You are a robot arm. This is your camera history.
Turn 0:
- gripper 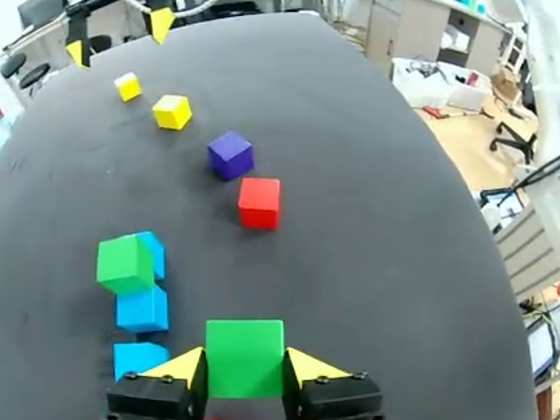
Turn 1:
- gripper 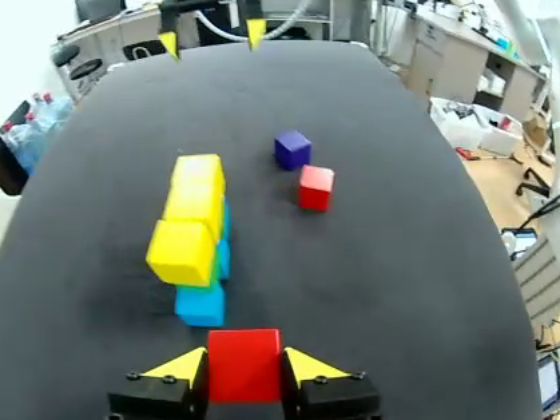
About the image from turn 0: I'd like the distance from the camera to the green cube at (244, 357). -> 9.7 cm
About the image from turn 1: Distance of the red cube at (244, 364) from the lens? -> 9.8 cm
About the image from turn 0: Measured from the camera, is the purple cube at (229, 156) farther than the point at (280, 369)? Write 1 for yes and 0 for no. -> 1
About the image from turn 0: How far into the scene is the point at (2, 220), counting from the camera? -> 24.5 cm
